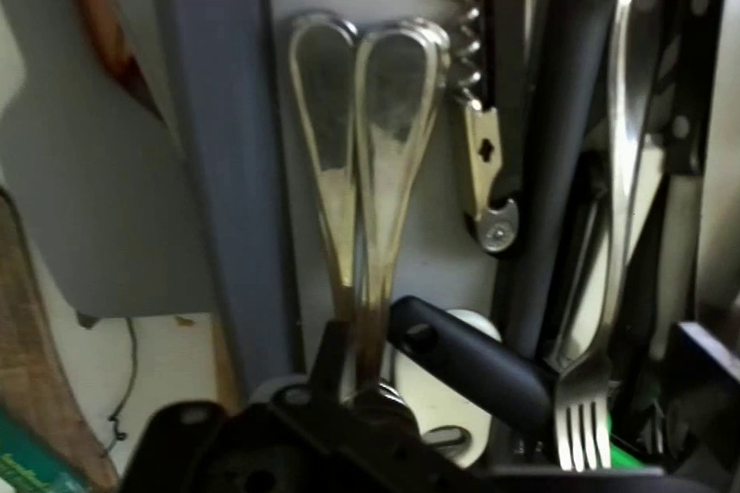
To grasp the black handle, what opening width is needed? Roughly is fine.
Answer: In reality, the black handle is 1 inch wide.
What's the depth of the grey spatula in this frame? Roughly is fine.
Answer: The z-distance from the camera to the grey spatula is 7 inches.
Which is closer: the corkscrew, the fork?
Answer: Between the corkscrew and the fork, the one that comes first in depth is the corkscrew.
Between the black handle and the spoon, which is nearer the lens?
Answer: Comparing how far the spoon and the black handle are from the camera, the nearer is the spoon.
